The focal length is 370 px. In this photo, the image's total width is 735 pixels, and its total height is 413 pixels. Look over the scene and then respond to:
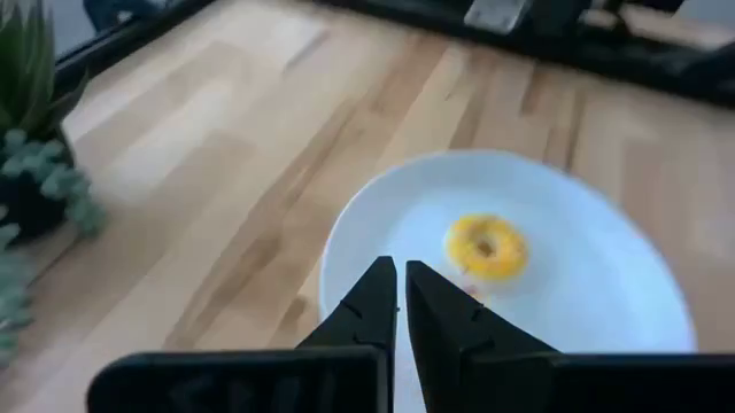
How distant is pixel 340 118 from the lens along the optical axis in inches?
12.63

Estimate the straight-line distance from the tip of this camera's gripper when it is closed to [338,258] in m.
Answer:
0.108

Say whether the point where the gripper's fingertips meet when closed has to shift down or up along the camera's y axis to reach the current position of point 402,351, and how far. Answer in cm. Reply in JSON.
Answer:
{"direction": "down", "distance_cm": 5.6}

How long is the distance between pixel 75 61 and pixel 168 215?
190 millimetres

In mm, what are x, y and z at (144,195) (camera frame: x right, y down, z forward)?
(-160, -11, 261)

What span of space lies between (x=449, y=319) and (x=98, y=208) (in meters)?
0.252

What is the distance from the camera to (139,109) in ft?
1.039

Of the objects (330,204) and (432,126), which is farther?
(432,126)

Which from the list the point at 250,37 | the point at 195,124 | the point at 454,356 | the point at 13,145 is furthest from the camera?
the point at 250,37

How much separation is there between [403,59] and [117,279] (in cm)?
31.9

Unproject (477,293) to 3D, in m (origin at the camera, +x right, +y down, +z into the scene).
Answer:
(0.063, 0.049, 0.219)

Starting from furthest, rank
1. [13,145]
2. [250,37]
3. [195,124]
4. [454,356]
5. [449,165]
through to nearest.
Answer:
[250,37] → [195,124] → [449,165] → [13,145] → [454,356]

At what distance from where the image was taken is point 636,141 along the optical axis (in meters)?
0.322

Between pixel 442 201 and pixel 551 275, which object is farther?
pixel 442 201

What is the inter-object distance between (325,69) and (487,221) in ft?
0.768

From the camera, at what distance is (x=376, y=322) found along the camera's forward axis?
0.067 m

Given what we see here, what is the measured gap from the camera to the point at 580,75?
38.4 centimetres

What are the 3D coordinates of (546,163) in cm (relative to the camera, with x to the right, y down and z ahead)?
(14.0, -3.8, 29.7)

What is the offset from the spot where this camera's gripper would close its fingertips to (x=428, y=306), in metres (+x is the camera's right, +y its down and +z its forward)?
(0.002, 0.001, -0.031)

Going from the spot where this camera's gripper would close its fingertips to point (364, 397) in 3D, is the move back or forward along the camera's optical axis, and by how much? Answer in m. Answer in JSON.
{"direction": "back", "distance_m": 0.073}

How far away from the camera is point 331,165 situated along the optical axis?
28.6 centimetres

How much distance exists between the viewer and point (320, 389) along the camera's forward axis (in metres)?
0.036

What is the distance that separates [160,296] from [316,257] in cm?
9.4

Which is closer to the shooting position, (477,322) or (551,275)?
(477,322)

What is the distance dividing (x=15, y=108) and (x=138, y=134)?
4.09 inches

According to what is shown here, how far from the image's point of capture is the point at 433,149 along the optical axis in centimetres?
30.1

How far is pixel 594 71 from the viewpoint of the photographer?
38.2cm
